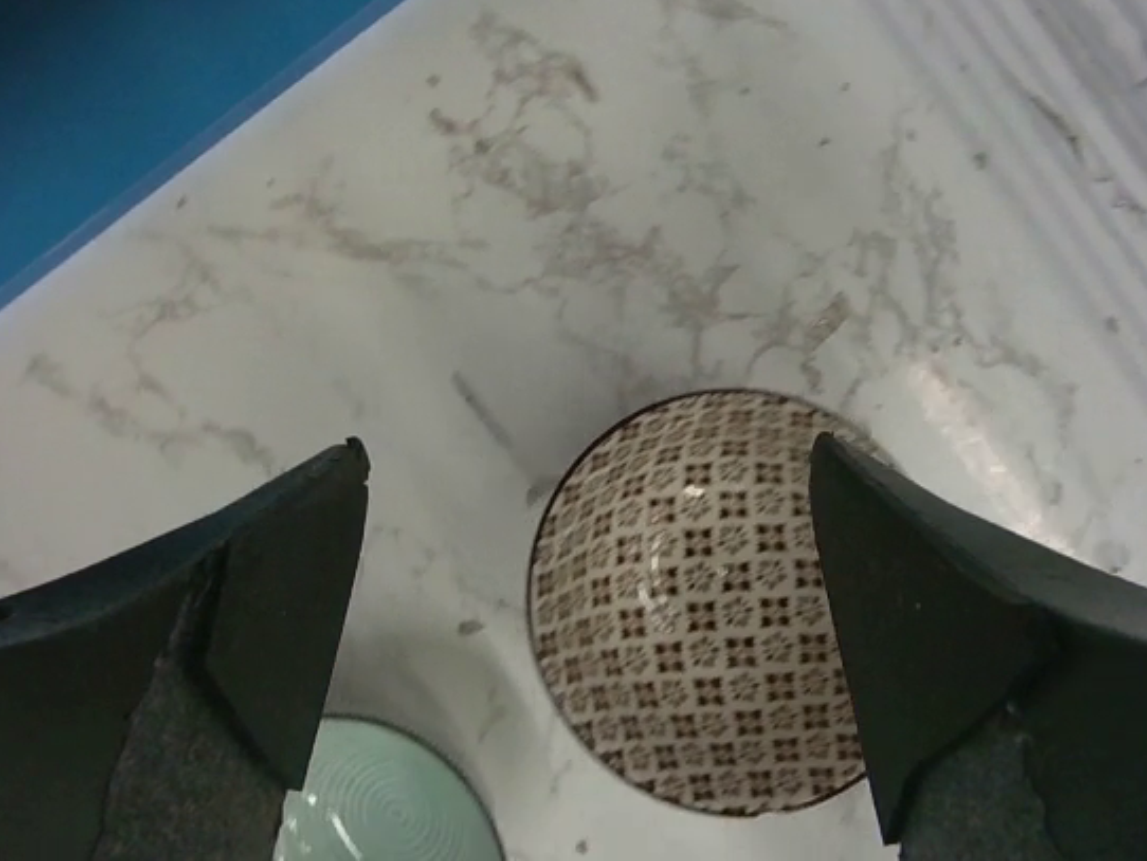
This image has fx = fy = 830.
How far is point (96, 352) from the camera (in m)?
0.345
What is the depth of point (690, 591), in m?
0.277
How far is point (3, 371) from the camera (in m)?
0.349
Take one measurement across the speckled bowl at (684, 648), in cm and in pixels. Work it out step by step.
Physical size ≈ 11.3 cm
Edges: (687, 806), (714, 392)
Size in pixels = √((714 − 687)² + (806 − 392)²) = 415 px
